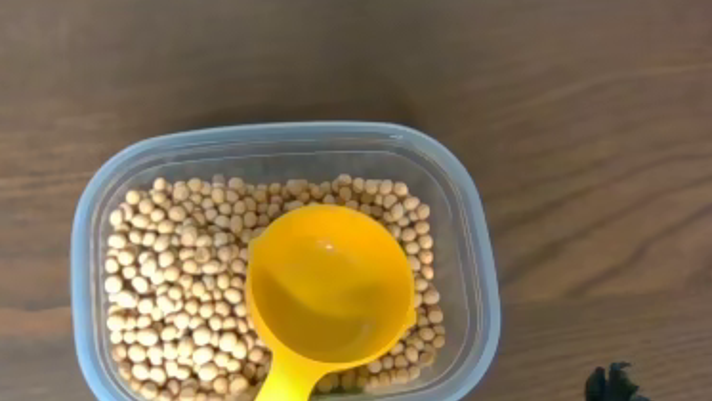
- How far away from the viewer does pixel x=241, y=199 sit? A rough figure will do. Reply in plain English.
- Roughly 264 mm from the viewpoint.
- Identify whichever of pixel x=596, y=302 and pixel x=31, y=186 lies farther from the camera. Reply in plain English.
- Pixel x=596, y=302 is more distant.
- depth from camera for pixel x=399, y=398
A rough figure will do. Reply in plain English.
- Roughly 229 mm.
